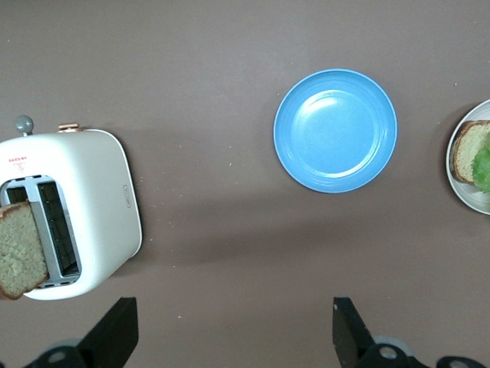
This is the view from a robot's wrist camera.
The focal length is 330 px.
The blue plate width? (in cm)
It's about 19.7 cm across.
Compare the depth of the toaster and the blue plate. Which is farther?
The blue plate is more distant.
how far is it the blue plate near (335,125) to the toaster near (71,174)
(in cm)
I'd say 39.5 cm.
